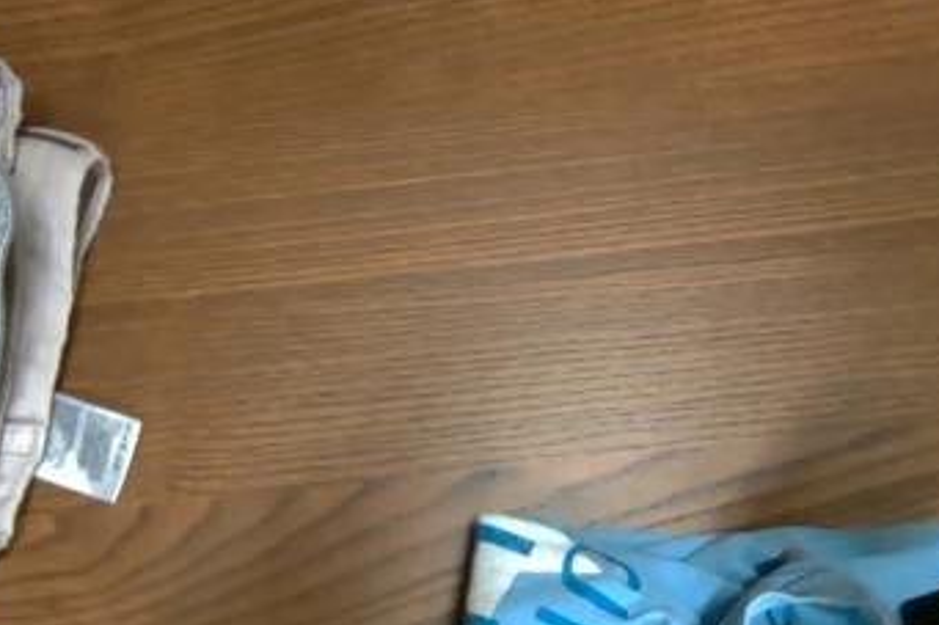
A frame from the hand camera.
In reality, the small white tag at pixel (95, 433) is 0.037 m wide.
